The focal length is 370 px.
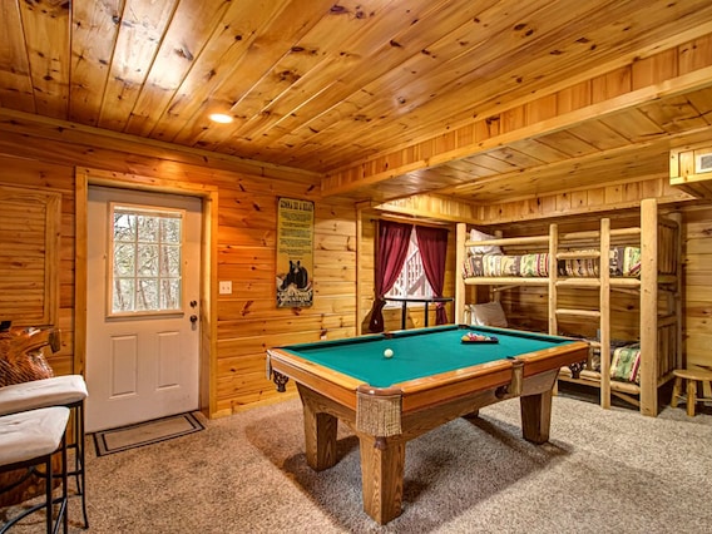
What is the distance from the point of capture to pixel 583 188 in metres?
4.58

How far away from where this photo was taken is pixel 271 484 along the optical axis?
223 centimetres

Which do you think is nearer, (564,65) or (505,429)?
(564,65)

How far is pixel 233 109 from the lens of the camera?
96.5 inches

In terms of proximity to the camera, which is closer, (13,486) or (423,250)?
(13,486)

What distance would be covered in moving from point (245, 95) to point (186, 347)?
2289mm

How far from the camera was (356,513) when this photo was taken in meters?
1.97

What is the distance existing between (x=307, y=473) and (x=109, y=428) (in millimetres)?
1810

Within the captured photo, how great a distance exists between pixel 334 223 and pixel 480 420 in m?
2.39

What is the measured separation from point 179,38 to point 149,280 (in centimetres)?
214

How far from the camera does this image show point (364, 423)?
162cm

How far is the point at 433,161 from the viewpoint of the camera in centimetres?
286

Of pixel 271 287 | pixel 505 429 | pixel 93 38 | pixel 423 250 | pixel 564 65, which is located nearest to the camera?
pixel 93 38

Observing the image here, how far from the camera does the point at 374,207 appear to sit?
4.44 meters

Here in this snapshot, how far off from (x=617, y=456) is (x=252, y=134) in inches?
139

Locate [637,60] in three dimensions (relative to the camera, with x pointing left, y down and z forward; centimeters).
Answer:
(-137, -100, 189)

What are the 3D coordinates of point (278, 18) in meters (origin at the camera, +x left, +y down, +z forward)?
(0.33, -1.06, 1.58)

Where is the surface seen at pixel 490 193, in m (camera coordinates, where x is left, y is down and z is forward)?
(-1.77, -0.97, 5.03)

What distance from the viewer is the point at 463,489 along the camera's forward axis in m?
2.23

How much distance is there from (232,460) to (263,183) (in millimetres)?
2413

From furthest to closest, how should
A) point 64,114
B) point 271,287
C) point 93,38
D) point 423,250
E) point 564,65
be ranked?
point 423,250 > point 271,287 > point 64,114 > point 564,65 > point 93,38

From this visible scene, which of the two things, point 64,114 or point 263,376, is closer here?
point 64,114

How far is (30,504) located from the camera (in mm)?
1965
